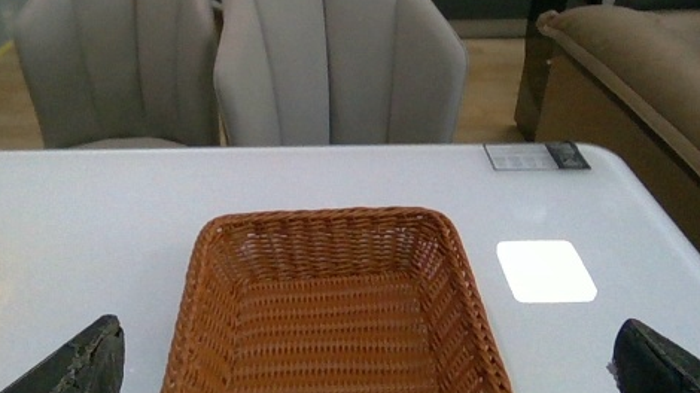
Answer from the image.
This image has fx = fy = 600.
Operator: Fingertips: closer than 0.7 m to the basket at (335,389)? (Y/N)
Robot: Y
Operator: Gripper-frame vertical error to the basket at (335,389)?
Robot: down by 0.307 m
